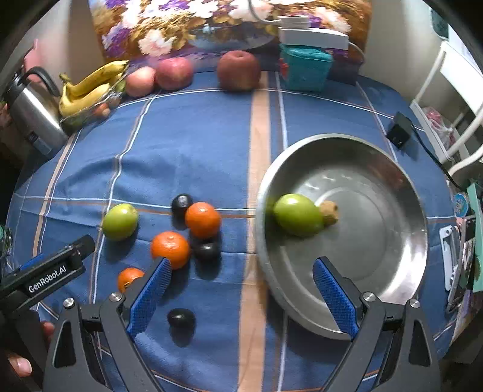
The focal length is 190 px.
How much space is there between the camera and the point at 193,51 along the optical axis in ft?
0.892

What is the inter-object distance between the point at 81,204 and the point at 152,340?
0.742ft

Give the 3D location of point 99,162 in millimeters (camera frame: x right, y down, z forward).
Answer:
(-236, -74, 235)

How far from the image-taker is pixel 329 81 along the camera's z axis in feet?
0.970

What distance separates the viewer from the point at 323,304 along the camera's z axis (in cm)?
16.0

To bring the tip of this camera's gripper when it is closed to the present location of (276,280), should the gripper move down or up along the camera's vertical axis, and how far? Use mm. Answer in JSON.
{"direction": "down", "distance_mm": 25}

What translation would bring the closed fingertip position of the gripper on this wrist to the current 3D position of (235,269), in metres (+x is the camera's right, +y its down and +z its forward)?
(-0.007, 0.026, 0.050)

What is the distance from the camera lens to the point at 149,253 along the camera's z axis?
18.9cm

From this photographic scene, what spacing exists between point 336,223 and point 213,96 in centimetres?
27.1

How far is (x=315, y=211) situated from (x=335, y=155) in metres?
0.096

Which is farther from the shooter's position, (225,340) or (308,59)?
(308,59)

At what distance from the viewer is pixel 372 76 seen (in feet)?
1.012

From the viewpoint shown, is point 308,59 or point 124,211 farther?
point 308,59

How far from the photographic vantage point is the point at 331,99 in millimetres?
269

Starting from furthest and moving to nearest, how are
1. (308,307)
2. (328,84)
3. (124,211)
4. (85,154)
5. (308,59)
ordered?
1. (328,84)
2. (85,154)
3. (308,59)
4. (124,211)
5. (308,307)

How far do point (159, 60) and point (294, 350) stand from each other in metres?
0.544

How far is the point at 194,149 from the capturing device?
0.756ft

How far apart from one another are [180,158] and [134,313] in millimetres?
202

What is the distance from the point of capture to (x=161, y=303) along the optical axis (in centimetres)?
16.9

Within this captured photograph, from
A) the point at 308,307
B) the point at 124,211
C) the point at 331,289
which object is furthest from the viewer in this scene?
the point at 124,211

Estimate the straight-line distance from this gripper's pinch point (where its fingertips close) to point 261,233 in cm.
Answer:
3.9

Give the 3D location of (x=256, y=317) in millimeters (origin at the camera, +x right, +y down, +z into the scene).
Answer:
(16, 111, 161)

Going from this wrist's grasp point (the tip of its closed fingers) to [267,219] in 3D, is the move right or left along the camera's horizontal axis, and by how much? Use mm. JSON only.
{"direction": "right", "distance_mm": 24}

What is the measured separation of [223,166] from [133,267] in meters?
0.165

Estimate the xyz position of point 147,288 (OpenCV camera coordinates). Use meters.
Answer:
(-0.046, 0.040, 0.077)

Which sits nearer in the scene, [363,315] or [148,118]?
[363,315]

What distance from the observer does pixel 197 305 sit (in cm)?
16.8
